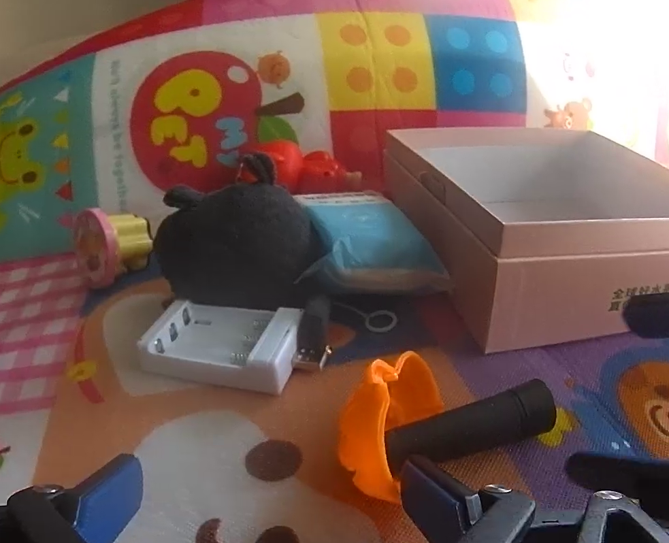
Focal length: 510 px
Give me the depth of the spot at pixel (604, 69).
approximately 47.1 centimeters

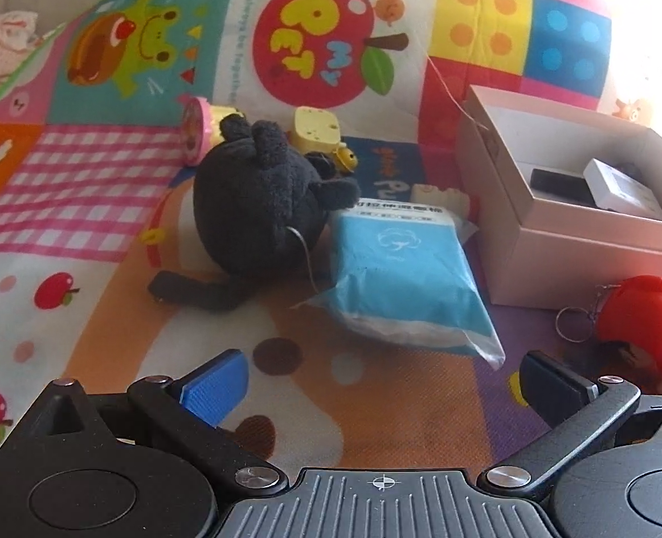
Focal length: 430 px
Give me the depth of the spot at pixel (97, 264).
approximately 23.7 centimeters

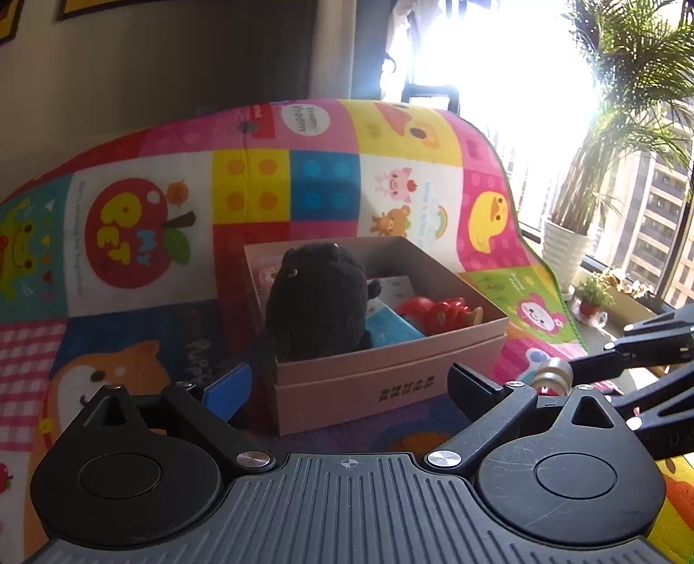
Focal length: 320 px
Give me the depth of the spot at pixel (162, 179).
approximately 33.2 centimeters

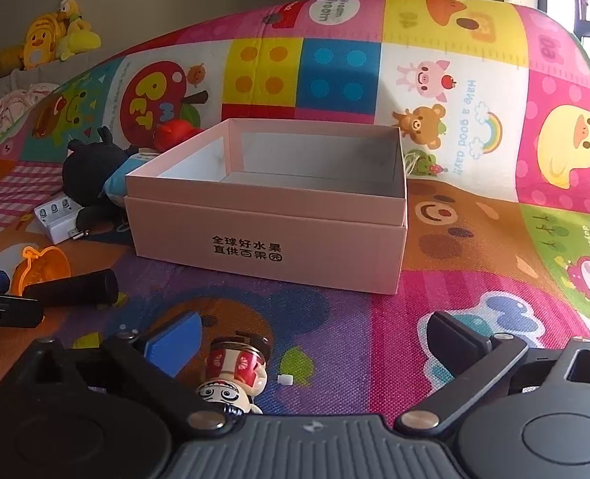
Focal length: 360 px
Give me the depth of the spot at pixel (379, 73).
approximately 40.9 centimeters

